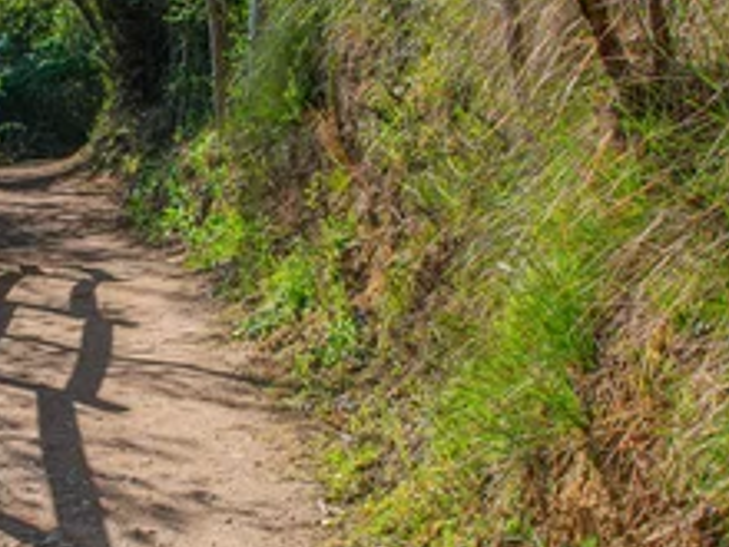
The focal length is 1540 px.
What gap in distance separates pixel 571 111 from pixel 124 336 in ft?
12.8

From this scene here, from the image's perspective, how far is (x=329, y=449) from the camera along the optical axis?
18.0 ft

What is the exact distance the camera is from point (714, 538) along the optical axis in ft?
10.4

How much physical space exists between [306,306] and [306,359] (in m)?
0.66

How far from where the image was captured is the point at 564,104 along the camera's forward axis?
451 cm

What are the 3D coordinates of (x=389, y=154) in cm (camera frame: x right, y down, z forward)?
(10, -49, 647)

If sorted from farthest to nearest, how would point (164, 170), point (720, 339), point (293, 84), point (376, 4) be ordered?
point (164, 170), point (293, 84), point (376, 4), point (720, 339)

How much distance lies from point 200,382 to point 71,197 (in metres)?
9.59

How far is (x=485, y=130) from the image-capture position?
523 centimetres

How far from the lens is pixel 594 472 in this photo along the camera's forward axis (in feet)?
12.1

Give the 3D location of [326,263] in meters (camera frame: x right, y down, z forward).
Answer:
(-0.18, -0.05, 7.10)

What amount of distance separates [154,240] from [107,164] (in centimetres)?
569

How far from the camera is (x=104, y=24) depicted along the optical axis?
17.9 meters

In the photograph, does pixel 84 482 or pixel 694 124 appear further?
pixel 84 482

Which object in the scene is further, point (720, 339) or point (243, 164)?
point (243, 164)

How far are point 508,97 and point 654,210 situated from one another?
1359 mm

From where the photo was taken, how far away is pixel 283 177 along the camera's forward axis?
8.71 m

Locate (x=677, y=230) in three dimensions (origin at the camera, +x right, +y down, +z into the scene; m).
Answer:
(0.71, -0.10, 3.69)

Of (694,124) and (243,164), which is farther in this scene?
(243,164)

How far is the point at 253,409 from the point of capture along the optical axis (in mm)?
6295

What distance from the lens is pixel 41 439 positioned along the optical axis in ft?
19.2

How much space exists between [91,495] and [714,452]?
2.72 meters

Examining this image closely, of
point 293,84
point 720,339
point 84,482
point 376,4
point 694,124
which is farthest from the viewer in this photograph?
point 293,84
